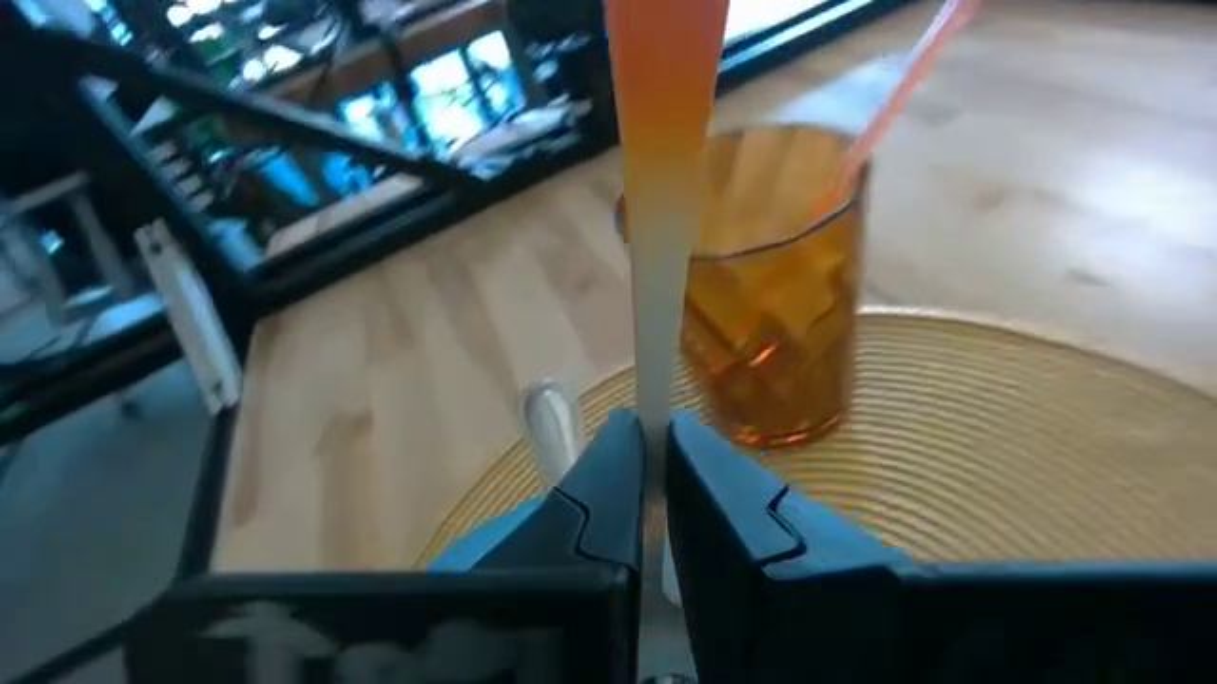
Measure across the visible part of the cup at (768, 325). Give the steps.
Actual size ≈ 12.8 cm
Opposite edges: (759, 448), (784, 126)
Size in the image = √((784 − 759)² + (448 − 126)²) = 323 px
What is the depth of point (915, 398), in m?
0.259
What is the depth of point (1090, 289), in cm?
27.3
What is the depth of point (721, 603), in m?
0.074
